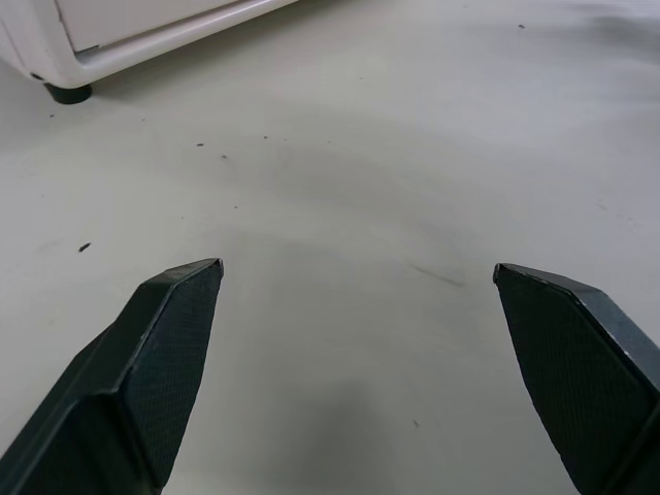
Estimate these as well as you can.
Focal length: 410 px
<question>Say the depth of the point at column 176, row 269.
A) 16.4 inches
B) 3.6 inches
C) 9.9 inches
D) 5.9 inches</question>
<answer>B</answer>
<question>What's the camera depth reading for the point at column 47, row 62?
A) 6.1 inches
B) 10.6 inches</question>
<answer>A</answer>
<question>Distance of the point at column 370, row 373 from the lens?
A) 4.5 inches
B) 7.8 inches</question>
<answer>A</answer>
<question>Guess how far the point at column 358, row 369 is from the lens.
A) 2.5 inches
B) 8.2 inches
C) 4.5 inches</question>
<answer>C</answer>
<question>How far away does the point at column 314, row 303 sit from the point where this was shot?
A) 26.2 inches
B) 8.6 inches
C) 15.0 inches
D) 4.9 inches</question>
<answer>D</answer>
<question>please estimate depth for the point at column 348, row 227
A) 5.9 inches
B) 10.1 inches
C) 17.3 inches
D) 3.5 inches</question>
<answer>A</answer>
<question>What's the as-the-crow-flies distance from the point at column 27, row 435 to the point at column 358, row 369?
A) 3.1 inches
B) 11.8 inches
C) 7.6 inches
D) 4.8 inches</question>
<answer>A</answer>
